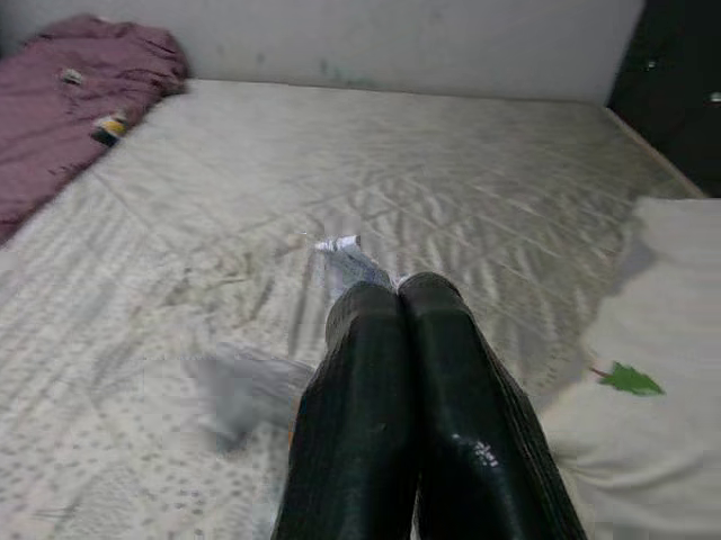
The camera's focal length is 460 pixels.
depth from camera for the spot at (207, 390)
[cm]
52.5 centimeters

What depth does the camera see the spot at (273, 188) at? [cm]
88.3 centimeters

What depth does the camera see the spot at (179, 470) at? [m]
0.452 meters

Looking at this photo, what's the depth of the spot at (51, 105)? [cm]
105.4 centimeters

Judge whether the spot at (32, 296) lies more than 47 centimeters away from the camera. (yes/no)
yes

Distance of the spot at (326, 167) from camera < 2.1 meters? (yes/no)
yes

